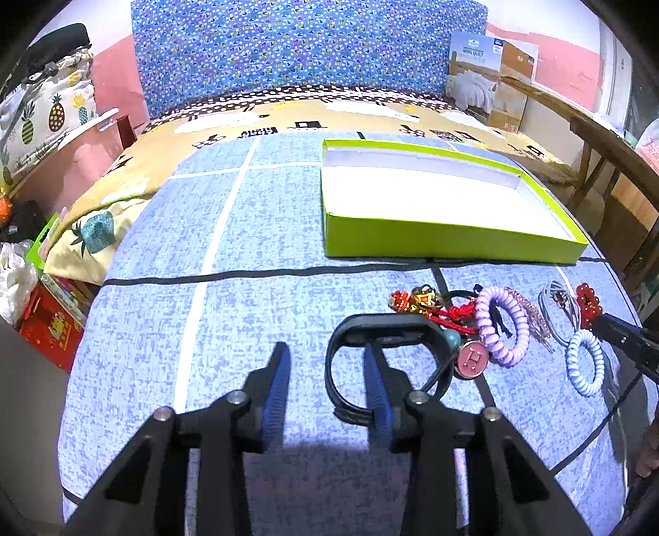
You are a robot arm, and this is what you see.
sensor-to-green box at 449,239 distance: 15.6 centimetres
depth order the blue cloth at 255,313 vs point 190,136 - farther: Point 190,136
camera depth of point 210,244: 17.6 centimetres
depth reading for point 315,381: 11.5 centimetres
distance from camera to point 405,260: 16.9 centimetres
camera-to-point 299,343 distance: 12.8 centimetres
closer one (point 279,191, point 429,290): Point 429,290
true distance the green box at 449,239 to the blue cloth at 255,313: 13.3 centimetres
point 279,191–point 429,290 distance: 16.2 centimetres
